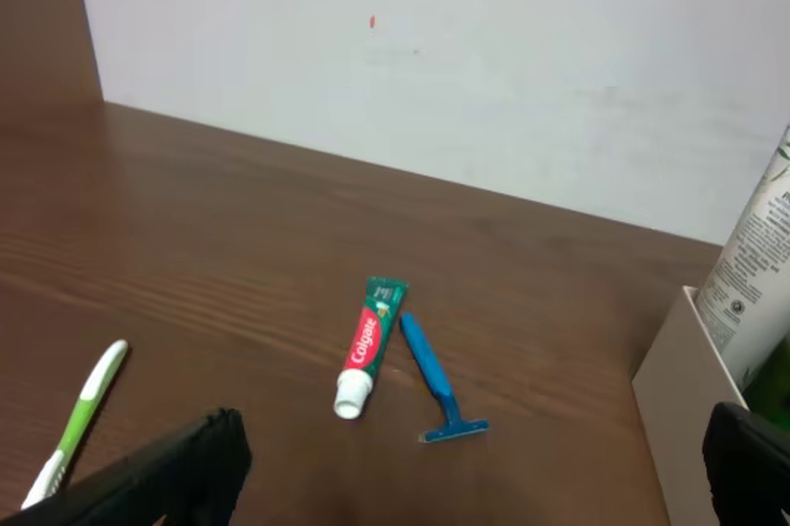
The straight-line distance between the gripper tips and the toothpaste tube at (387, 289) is 30cm.
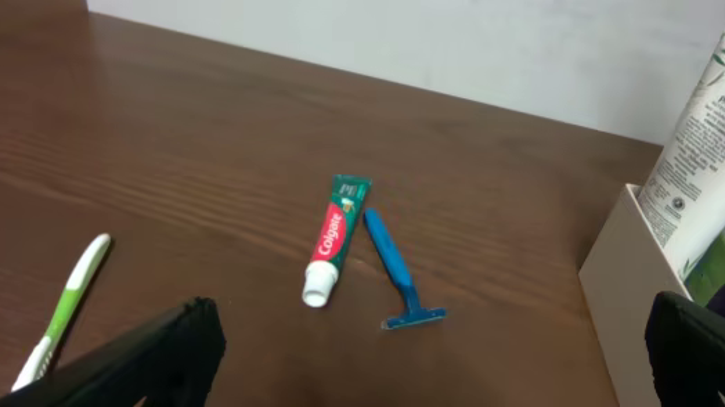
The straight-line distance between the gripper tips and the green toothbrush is 28cm.
